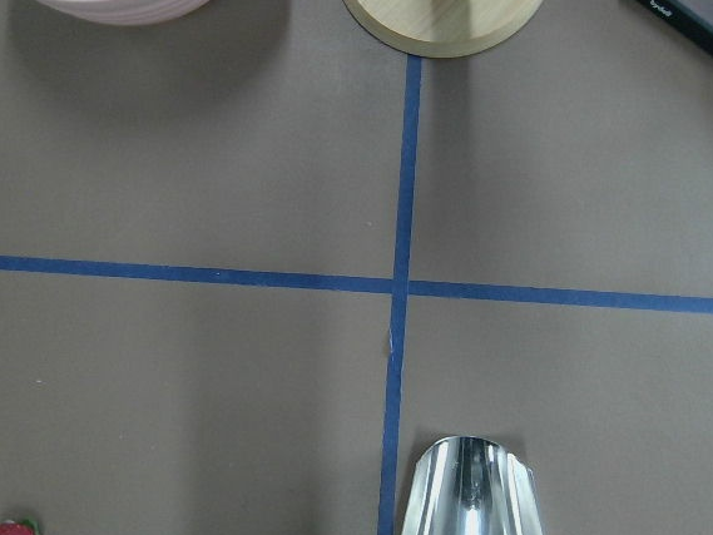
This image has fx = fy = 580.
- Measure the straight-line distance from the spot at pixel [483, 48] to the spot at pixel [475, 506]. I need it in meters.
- 0.302 m
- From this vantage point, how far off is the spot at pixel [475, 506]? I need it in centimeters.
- 36.2 cm
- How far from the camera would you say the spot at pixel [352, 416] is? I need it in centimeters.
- 38.5 cm
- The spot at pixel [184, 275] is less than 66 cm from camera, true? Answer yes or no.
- Yes
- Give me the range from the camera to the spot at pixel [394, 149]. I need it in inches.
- 15.7 in
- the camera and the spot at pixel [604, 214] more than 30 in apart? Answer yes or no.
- No
